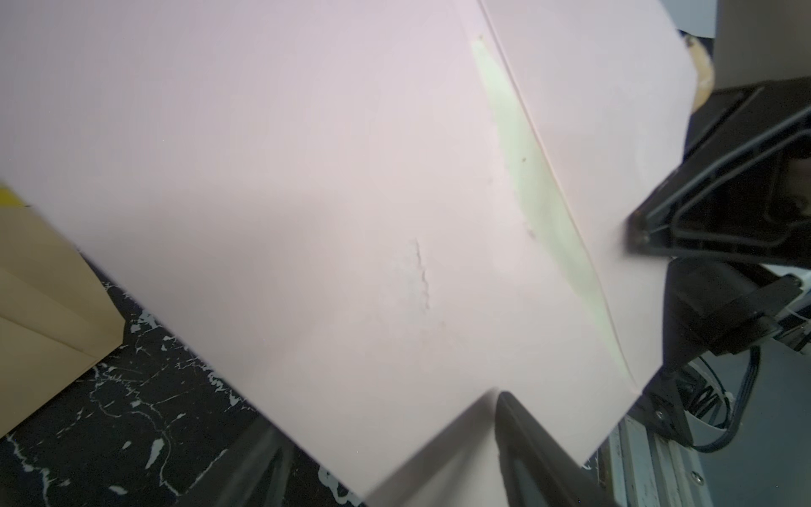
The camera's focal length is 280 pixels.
In the plane at right angles to the fingers, the tool must move to align with the thin pale yellow-green strip at pixel x=539, y=197 by 4.0 cm to the right and 6.3 cm up.
The z-distance from the camera to the thin pale yellow-green strip at pixel x=539, y=197 is 8.0 cm.
